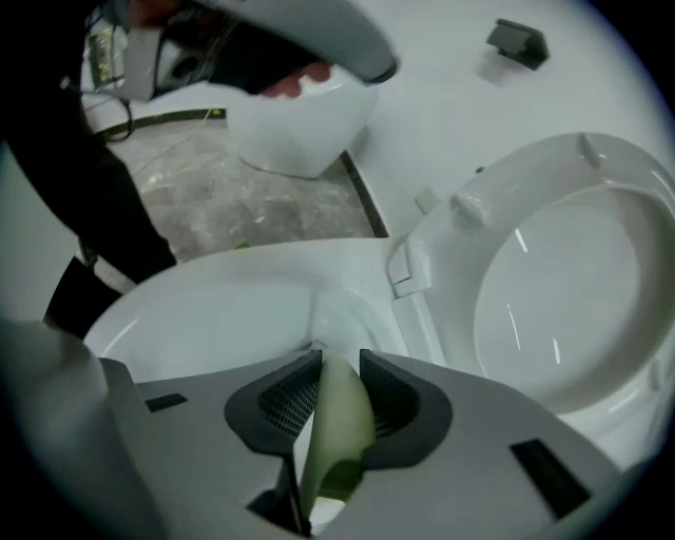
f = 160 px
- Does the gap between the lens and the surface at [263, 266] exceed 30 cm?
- No
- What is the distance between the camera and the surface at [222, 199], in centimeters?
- 57.1 cm
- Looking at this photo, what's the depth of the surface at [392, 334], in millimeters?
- 204 mm
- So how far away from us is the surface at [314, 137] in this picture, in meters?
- 0.573 m
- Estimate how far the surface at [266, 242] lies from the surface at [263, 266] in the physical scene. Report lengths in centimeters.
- 47.6 cm
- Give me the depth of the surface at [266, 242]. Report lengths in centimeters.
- 58.8 cm
